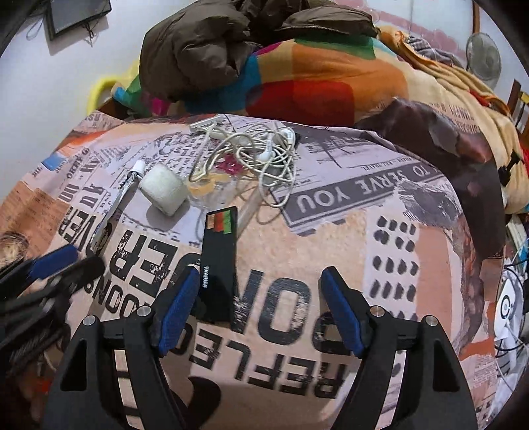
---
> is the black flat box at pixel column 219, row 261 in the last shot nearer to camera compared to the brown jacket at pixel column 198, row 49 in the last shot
yes
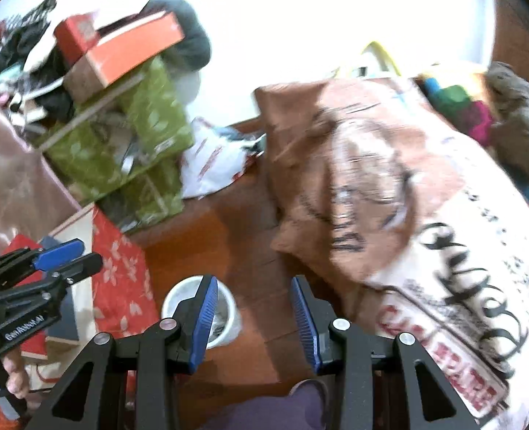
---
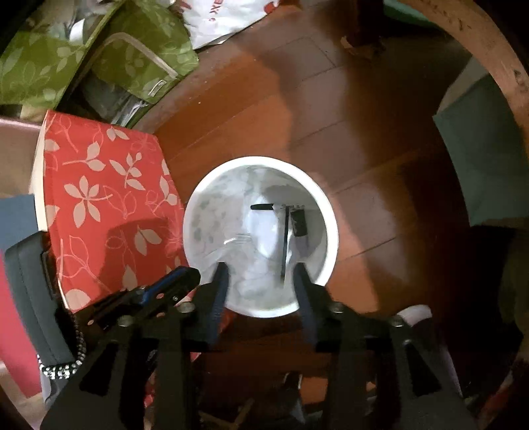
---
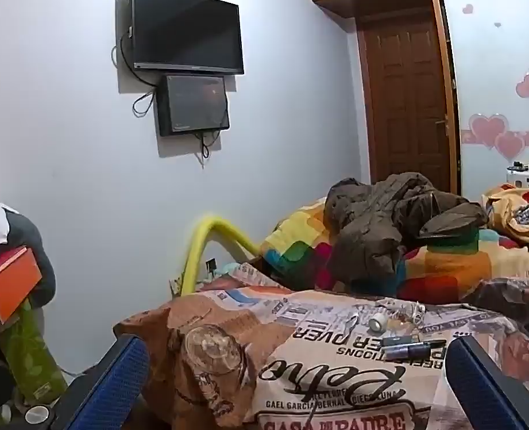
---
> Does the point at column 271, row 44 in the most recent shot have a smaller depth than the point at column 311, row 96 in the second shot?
no
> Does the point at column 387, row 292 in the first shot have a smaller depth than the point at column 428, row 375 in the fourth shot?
yes
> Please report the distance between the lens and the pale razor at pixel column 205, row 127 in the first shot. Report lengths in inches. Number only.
8.8
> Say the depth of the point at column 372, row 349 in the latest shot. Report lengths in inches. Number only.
25.0
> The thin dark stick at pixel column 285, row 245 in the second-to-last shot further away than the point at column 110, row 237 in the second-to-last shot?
yes
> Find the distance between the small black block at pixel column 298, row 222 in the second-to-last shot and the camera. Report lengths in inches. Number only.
14.5
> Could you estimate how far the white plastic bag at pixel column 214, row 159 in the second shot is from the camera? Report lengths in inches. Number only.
33.5
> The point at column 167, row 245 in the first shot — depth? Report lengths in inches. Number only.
5.6
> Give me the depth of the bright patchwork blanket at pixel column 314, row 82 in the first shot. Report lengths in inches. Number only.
9.9
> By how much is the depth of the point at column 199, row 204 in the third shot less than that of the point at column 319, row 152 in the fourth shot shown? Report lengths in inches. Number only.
98.0
